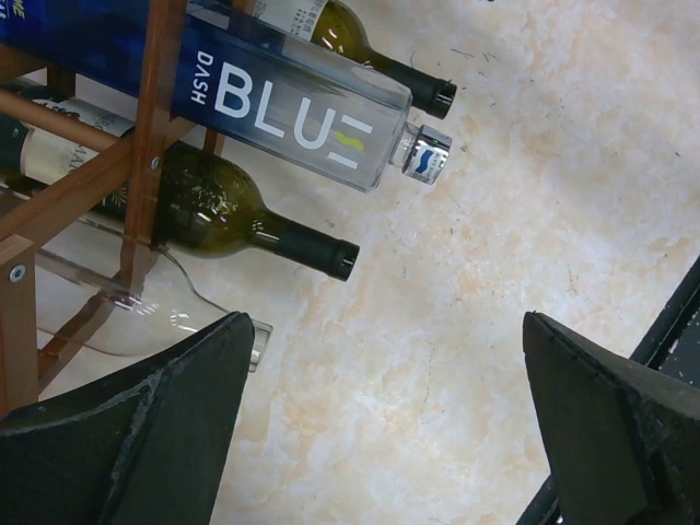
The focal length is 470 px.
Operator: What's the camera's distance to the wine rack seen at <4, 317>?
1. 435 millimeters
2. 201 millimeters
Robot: 2. 201 millimeters
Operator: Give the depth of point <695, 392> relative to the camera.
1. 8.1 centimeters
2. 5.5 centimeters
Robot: 1. 8.1 centimeters
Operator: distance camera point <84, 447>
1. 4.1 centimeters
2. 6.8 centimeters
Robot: 2. 6.8 centimeters
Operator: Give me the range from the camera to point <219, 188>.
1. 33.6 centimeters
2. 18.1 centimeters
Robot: 1. 33.6 centimeters
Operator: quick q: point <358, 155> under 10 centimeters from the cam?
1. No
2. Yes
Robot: 1. No
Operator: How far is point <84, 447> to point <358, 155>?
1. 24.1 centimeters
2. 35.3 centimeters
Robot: 1. 24.1 centimeters
